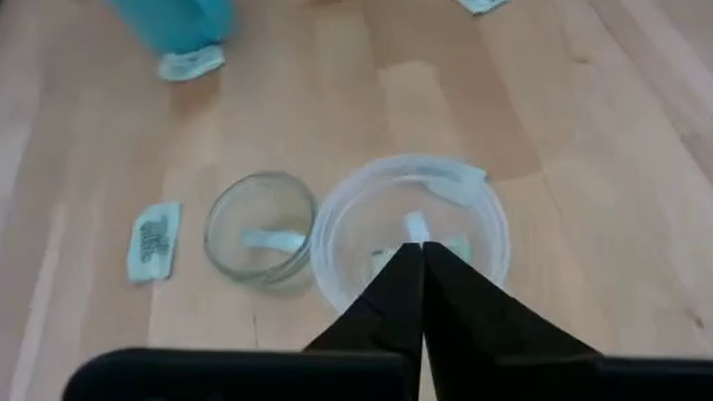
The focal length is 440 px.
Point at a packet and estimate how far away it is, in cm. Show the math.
Location: (190, 63)
Endpoints: (156, 70), (223, 58)
Size in the image = √((223 - 156)² + (70 - 58)²) = 68 px
Actual size ≈ 6.4 cm
Depth = focal length × actual size / size in the image = 440 × 6.4 / 68 = 41.4 cm
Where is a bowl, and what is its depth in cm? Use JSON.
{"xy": [412, 229], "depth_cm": 29.0}
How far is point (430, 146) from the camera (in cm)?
32.9
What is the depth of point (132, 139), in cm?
38.2
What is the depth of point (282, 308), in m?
0.28
